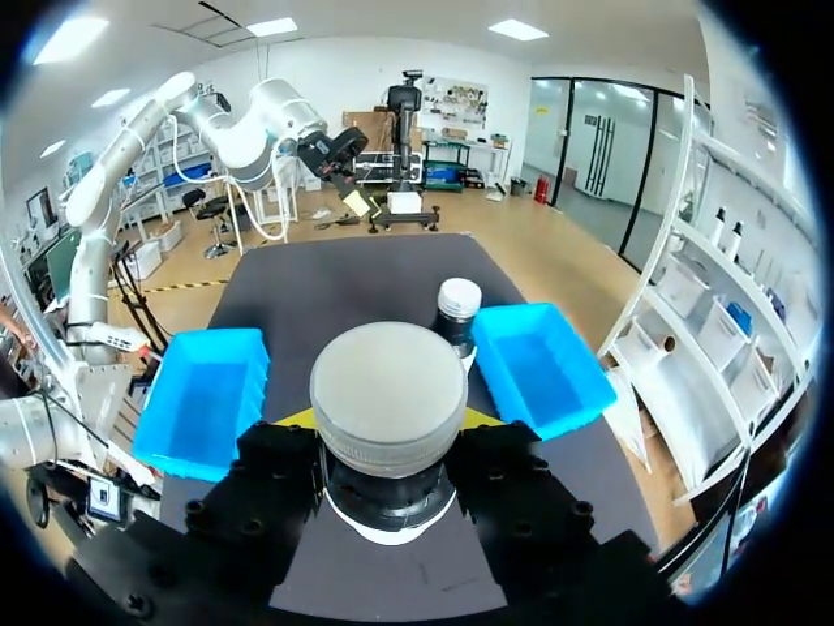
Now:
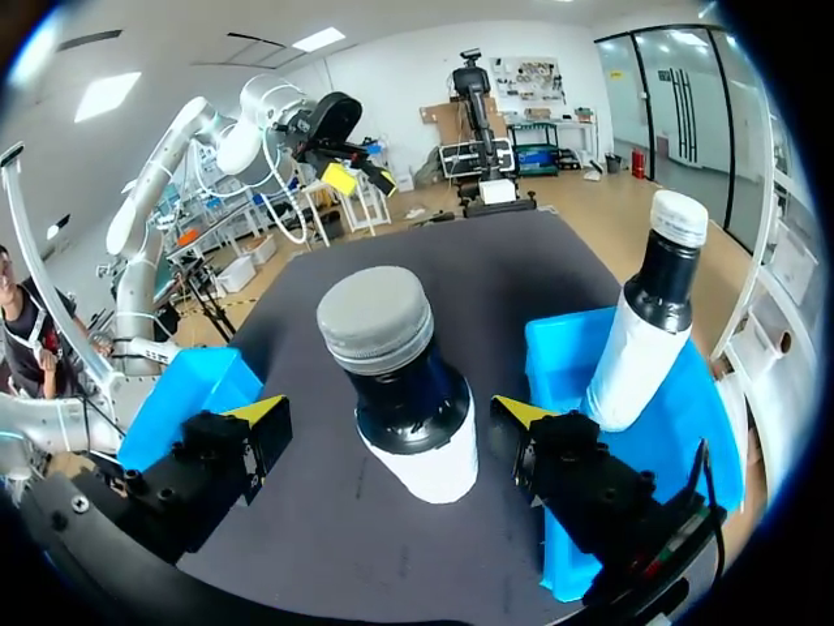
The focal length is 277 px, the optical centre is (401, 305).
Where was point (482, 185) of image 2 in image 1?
[391, 195]
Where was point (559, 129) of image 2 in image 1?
[472, 151]
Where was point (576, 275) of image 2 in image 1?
[490, 287]
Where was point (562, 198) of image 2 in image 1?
[464, 215]
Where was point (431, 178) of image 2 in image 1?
hidden
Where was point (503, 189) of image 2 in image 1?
[411, 201]
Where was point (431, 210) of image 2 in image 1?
[337, 213]
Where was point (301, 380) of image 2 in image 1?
[304, 356]
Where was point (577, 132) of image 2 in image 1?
[489, 155]
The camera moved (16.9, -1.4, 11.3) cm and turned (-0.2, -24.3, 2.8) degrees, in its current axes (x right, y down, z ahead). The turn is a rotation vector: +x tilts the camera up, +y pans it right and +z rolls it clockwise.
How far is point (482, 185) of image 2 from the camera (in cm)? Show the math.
In image 1: (391, 195)
Lens distortion: too large to triangulate
Depth by eye ≈ 215.2 cm
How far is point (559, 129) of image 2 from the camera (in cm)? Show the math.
In image 1: (472, 151)
Lens distortion: too large to triangulate
Depth by eye ≈ 294.8 cm
